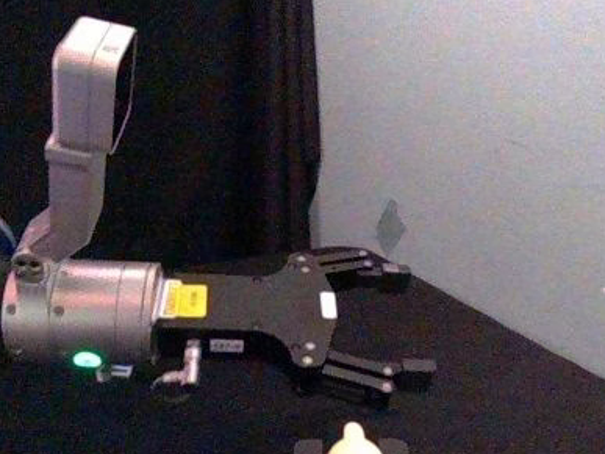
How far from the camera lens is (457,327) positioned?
61.5cm

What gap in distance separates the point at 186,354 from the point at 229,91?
0.693 metres

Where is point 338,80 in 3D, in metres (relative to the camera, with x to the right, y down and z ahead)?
(0.052, -0.208, 0.892)

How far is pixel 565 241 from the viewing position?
546mm

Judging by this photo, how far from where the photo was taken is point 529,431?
443mm

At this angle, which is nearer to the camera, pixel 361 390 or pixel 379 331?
pixel 361 390

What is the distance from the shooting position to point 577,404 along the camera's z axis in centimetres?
47.2

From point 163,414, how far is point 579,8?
1.549 ft

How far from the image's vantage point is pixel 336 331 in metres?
0.617

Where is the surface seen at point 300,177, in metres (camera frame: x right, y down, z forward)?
(-0.002, -0.076, 0.977)

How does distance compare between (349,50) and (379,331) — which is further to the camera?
(349,50)

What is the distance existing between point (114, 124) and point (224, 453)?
0.277 metres

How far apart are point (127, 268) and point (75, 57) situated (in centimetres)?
13.1

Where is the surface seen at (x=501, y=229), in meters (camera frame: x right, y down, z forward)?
(0.202, 0.003, 0.619)

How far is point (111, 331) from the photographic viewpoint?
0.315 metres

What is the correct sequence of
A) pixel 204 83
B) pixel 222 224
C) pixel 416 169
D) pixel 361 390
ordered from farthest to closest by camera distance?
pixel 222 224 > pixel 204 83 > pixel 416 169 > pixel 361 390

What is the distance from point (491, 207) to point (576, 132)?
0.129 metres

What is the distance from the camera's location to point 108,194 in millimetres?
909

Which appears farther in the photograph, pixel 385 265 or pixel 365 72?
pixel 365 72

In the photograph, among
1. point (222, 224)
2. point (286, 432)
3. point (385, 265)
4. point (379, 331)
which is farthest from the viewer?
point (222, 224)

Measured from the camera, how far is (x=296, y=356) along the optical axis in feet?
1.010

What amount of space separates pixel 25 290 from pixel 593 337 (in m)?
0.454

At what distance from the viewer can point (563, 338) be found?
0.558m
